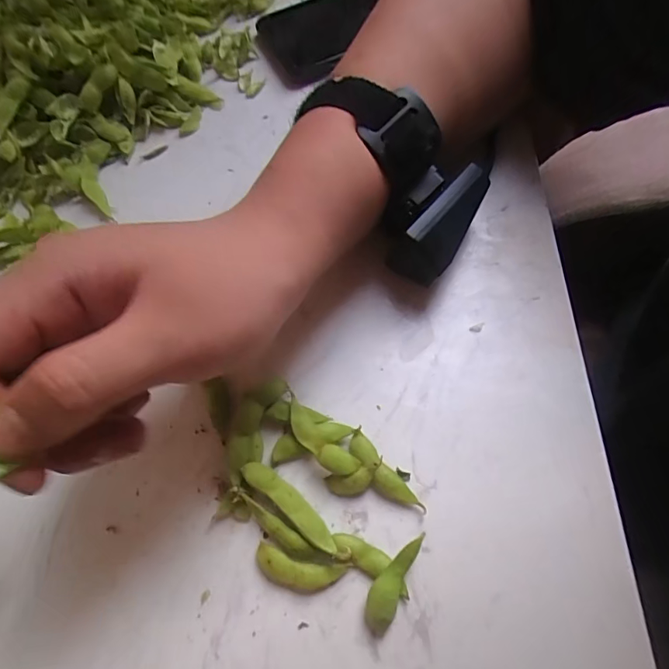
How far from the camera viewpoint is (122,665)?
19.4cm

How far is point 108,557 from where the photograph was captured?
0.694ft

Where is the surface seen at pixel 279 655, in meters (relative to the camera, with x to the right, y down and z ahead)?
(-0.024, 0.138, 0.191)

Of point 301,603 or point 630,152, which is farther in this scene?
point 630,152

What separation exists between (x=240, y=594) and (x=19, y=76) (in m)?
0.336

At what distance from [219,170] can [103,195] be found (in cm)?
7.8

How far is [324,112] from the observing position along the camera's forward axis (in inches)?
8.04

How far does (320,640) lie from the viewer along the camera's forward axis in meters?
0.193

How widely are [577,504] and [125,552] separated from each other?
215 mm

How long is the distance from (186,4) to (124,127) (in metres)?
0.126

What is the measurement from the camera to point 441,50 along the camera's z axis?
0.236 metres

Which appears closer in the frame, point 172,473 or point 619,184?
point 172,473

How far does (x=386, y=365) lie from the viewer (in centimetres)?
23.9

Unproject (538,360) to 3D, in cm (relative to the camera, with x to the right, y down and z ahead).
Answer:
(10.8, 1.4, 23.5)

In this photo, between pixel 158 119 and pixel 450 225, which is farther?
pixel 158 119

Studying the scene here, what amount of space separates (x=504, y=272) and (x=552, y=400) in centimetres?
7.8

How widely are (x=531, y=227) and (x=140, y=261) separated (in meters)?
0.225

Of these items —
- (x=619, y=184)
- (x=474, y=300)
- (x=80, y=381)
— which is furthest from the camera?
(x=619, y=184)

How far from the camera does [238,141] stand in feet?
1.003

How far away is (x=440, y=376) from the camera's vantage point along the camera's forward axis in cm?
23.5

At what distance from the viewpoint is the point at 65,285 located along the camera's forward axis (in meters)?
0.136

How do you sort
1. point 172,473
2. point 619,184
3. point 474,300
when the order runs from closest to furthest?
point 172,473, point 474,300, point 619,184

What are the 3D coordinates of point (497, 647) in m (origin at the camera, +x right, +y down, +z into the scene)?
(0.069, 0.133, 0.188)
